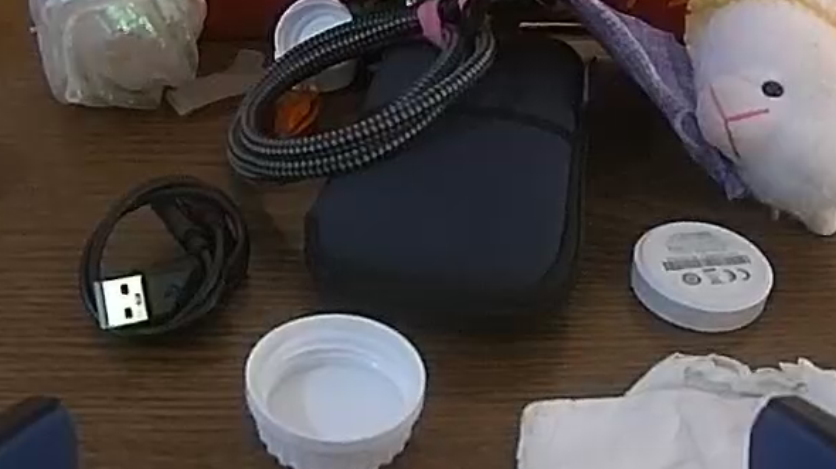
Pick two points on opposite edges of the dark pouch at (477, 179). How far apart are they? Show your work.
Real size ≈ 6.8 cm
Endpoints: (341, 174), (582, 184)
Size in the image = sqrt((582 - 341)^2 + (184 - 174)^2) = 241 px
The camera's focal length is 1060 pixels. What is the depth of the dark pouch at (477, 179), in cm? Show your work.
Distance = focal length * real size / size in the image = 1060 * 6.8 / 241 = 29.9 cm
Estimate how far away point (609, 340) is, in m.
0.281
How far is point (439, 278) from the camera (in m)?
0.265
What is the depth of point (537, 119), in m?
0.320
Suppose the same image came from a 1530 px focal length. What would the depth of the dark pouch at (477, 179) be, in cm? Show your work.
Distance = focal length * real size / size in the image = 1530 * 6.8 / 241 = 43.2 cm
